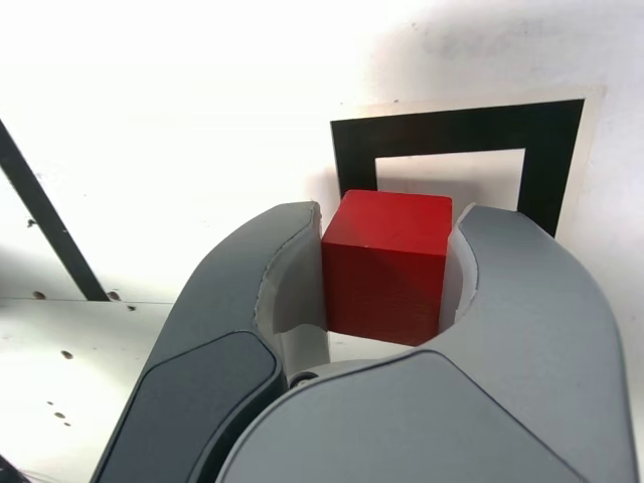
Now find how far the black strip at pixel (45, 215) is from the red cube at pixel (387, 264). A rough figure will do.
about 219 millimetres
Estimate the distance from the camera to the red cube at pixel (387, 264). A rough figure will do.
about 117 millimetres
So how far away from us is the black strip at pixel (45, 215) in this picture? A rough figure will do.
about 233 millimetres
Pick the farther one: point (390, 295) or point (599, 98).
point (599, 98)
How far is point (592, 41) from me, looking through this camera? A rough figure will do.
about 135 millimetres
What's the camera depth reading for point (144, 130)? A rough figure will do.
about 188 millimetres
